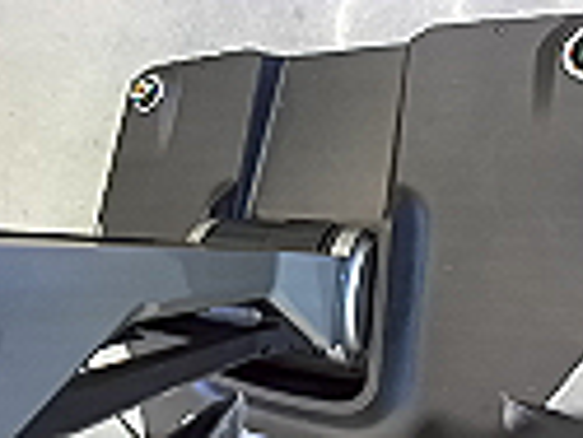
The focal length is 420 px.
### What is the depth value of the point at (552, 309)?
It's 342 millimetres away.

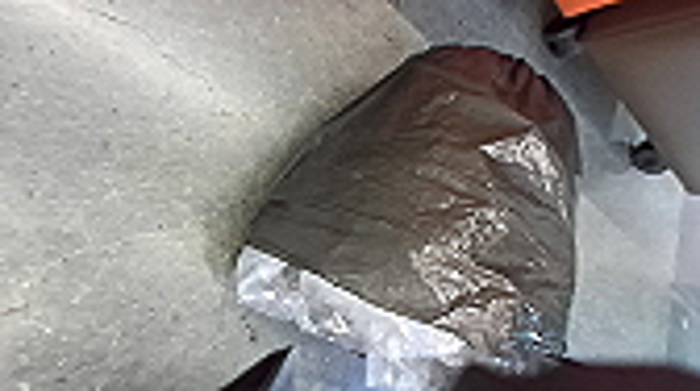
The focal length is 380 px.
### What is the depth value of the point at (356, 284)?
It's 252 millimetres away.

